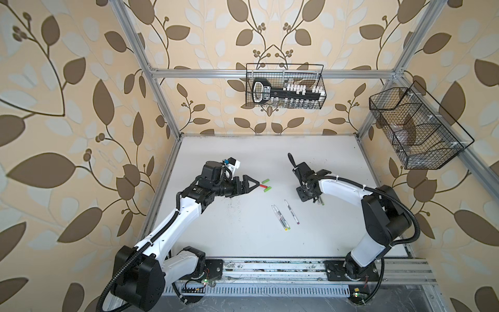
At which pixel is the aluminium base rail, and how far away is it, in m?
(238, 277), 0.740 m
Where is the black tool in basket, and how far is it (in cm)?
(263, 91), 86.0 cm
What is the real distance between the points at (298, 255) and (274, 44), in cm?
92.3
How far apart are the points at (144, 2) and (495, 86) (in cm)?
122.4
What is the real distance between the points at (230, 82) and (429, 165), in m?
0.92
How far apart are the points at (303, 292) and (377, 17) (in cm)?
111.6
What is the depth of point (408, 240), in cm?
46.2
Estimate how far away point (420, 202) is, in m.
0.81
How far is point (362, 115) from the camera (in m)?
1.16
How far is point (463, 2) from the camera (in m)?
0.65
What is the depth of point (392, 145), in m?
0.76
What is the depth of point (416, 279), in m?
0.73
